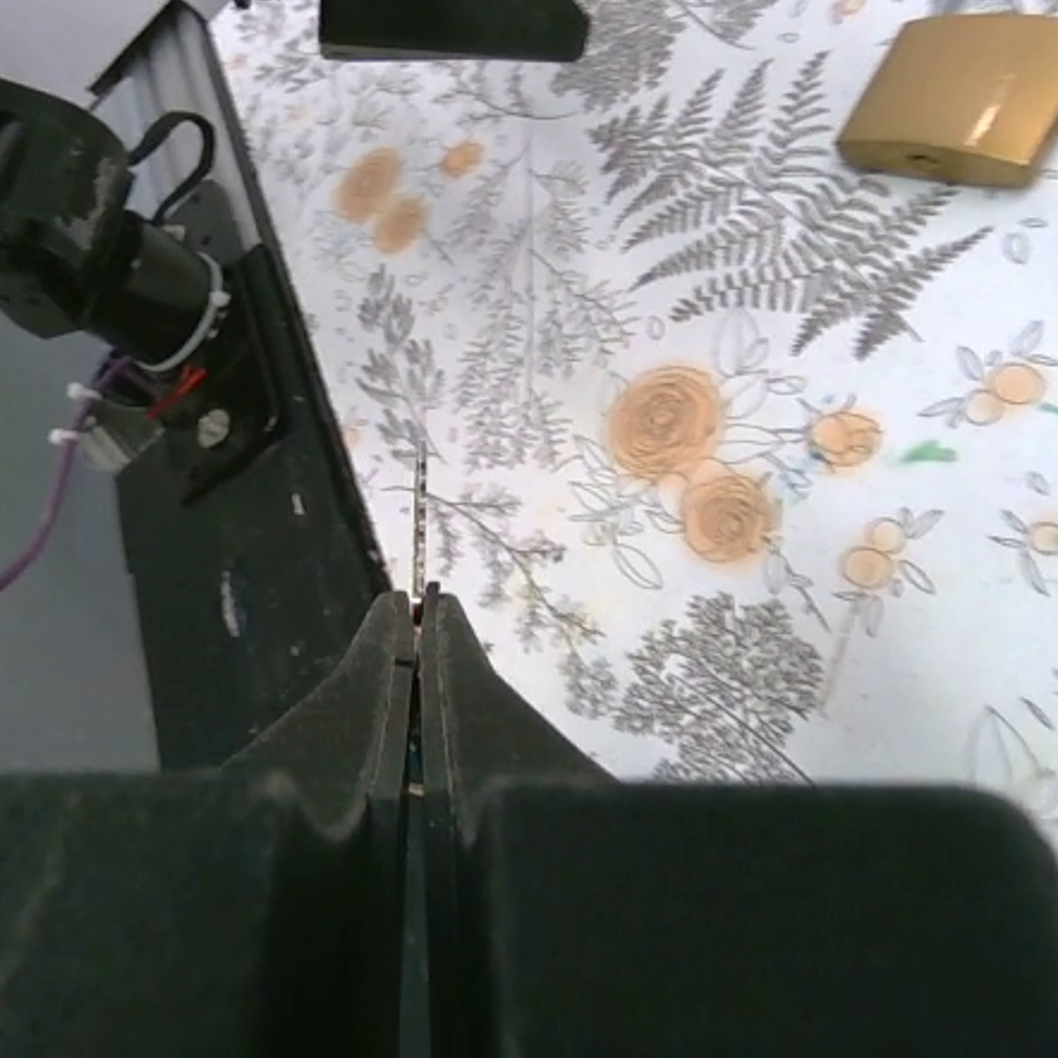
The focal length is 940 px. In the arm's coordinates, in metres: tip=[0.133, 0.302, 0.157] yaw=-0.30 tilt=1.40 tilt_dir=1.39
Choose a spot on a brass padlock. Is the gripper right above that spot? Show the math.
Brass padlock: pixel (968, 99)
Spot straight below the gripper: (736, 768)
Gap right in the image: about 0.100 m
Gap up in the image: about 0.166 m
Image right, in the arm's axes = (cos(yaw), sin(yaw)) = (cos(-0.30), sin(-0.30)) = (0.955, -0.296)
Image up, in the arm's axes = (-sin(yaw), cos(yaw)) = (0.296, 0.955)
Move = gap right * image right + gap up * image up = 0.100 * (0.955, -0.296) + 0.166 * (0.296, 0.955) = (0.145, 0.129) m
Goal = tip + move = (0.133, 0.302) + (0.145, 0.129) = (0.278, 0.431) m
Length of the move = sqrt(0.145^2 + 0.129^2) = 0.194 m
Lined up (within 0.02 m)? 0.194 >= 0.02, so no
